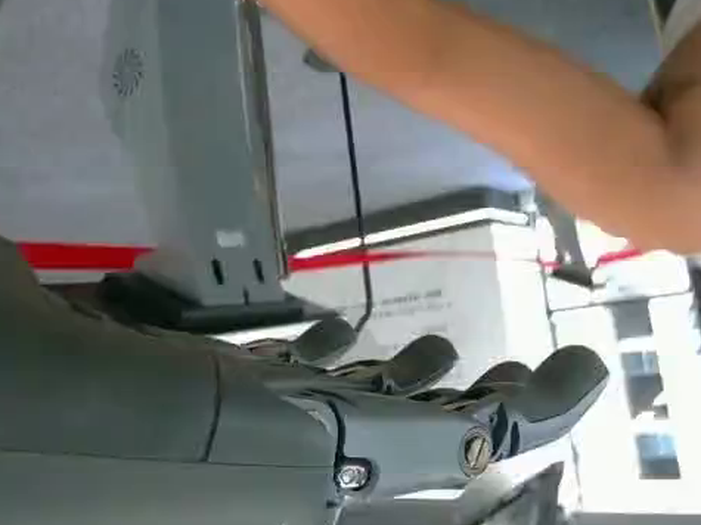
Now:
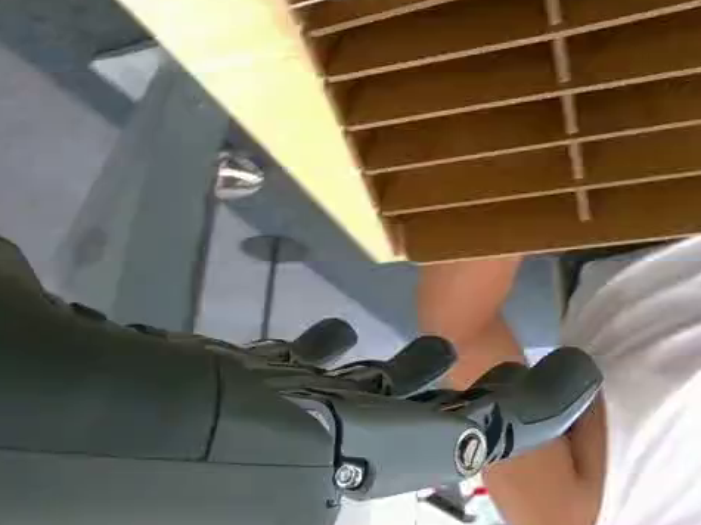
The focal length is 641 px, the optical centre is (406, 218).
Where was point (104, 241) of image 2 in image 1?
[137, 64]
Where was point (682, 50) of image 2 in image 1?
out of view
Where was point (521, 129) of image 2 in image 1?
out of view
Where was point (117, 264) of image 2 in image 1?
[157, 84]
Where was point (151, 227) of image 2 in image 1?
[181, 37]
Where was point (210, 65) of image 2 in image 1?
out of view
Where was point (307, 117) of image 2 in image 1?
out of view
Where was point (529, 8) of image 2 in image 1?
out of view
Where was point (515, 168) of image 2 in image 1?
out of view
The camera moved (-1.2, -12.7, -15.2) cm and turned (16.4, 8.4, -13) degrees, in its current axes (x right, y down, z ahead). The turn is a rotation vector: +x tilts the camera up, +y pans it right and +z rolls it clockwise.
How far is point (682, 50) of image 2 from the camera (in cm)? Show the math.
In image 1: out of view, so can't triangulate
Depth ≈ 26.1 cm
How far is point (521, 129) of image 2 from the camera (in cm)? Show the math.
In image 1: out of view, so can't triangulate
Depth ≈ 29.9 cm
